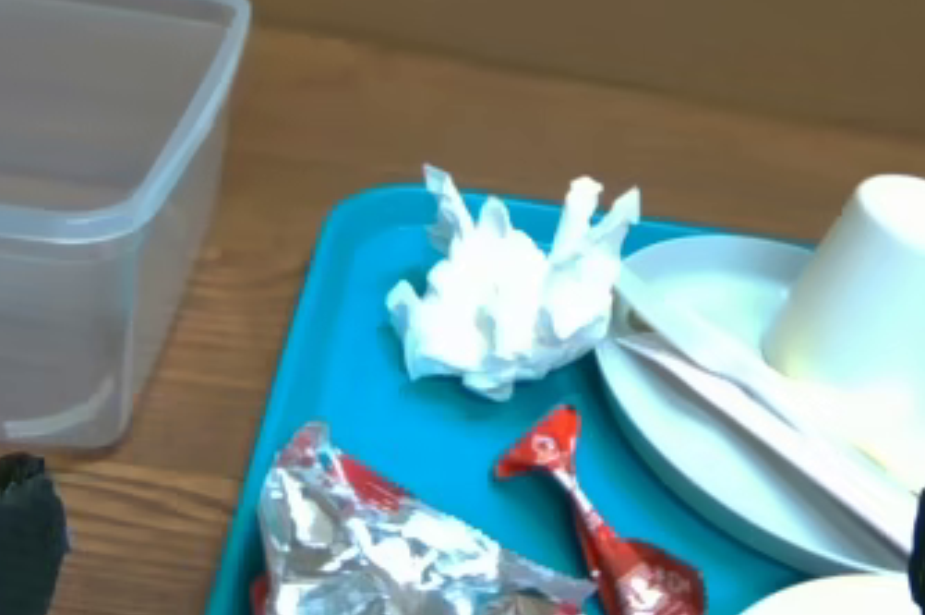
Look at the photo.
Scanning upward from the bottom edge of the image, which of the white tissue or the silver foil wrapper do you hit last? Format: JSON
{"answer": "the white tissue"}
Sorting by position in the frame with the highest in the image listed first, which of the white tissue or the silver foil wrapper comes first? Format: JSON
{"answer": "the white tissue"}
